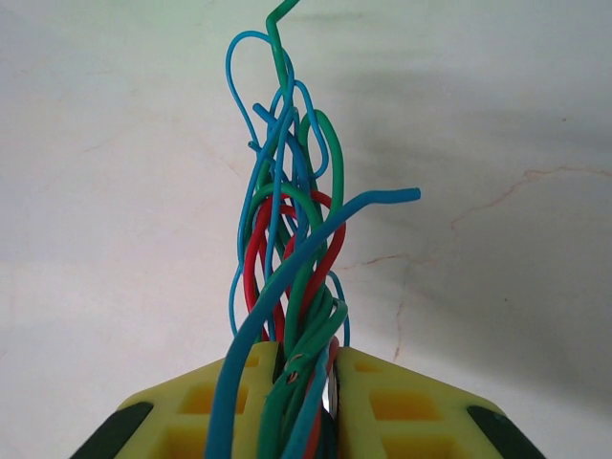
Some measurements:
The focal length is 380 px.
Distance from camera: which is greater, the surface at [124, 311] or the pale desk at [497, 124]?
The surface at [124, 311] lies farther out.
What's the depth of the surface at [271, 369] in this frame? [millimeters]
Roughly 76 mm.
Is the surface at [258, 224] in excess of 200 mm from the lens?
no
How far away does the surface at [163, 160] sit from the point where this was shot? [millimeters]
Estimated at 195 mm.
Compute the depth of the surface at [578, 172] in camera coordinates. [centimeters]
11.6 cm.
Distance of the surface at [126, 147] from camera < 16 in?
yes
